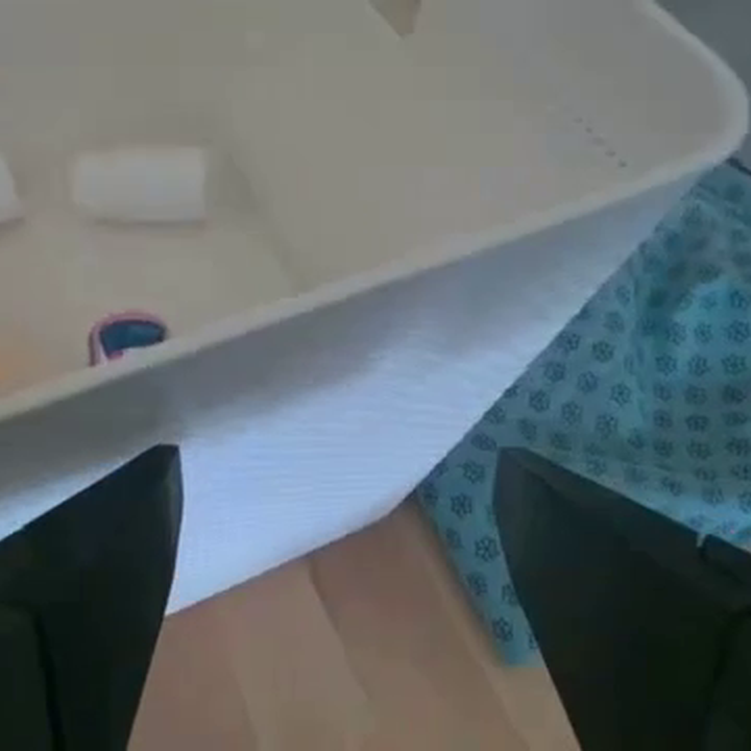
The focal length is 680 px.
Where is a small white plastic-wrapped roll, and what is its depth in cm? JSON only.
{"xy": [138, 184], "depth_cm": 35.1}
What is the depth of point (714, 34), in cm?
209.6
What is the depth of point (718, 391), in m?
0.307
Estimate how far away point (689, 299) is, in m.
0.309
